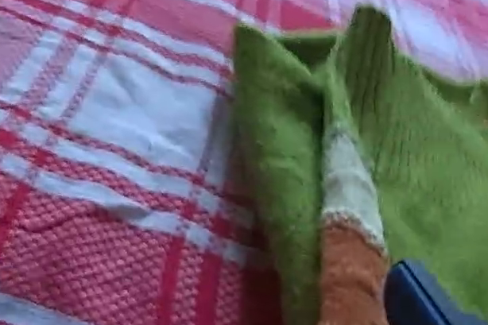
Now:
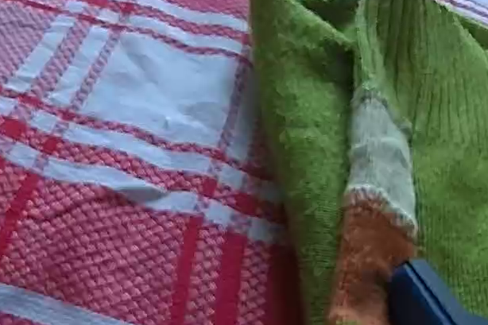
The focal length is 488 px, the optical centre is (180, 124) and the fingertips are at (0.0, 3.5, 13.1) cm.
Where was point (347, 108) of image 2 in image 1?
[319, 145]
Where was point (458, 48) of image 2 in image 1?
[421, 102]
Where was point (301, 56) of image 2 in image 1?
[279, 93]
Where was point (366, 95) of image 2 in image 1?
[338, 132]
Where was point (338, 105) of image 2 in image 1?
[311, 142]
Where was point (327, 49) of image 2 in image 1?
[302, 90]
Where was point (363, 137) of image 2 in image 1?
[335, 168]
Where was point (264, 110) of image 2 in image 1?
[243, 140]
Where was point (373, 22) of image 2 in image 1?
[343, 70]
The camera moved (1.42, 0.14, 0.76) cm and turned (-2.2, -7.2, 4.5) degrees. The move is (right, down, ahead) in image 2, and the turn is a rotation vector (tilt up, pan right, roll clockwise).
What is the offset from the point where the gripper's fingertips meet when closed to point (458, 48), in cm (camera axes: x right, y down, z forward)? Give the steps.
Match in image 1: (421, 102)
Lens distortion: too large to triangulate
Depth by eye ≈ 18.0 cm
Right of the camera ≈ 11.8 cm
Down from the camera ≈ -3.2 cm
Offset = (right, down, depth) − fingertips = (11.8, -3.2, 18.0) − (0.0, 3.5, 13.1) = (11.8, -6.7, 4.9) cm
Between the fingers? no
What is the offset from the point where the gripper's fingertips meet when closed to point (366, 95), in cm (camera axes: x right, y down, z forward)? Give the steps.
Match in image 1: (338, 132)
Lens distortion: too large to triangulate
Depth by eye ≈ 13.8 cm
Right of the camera ≈ 5.6 cm
Down from the camera ≈ -0.9 cm
Offset = (right, down, depth) − fingertips = (5.6, -0.9, 13.8) − (0.0, 3.5, 13.1) = (5.6, -4.4, 0.7) cm
Between the fingers? no
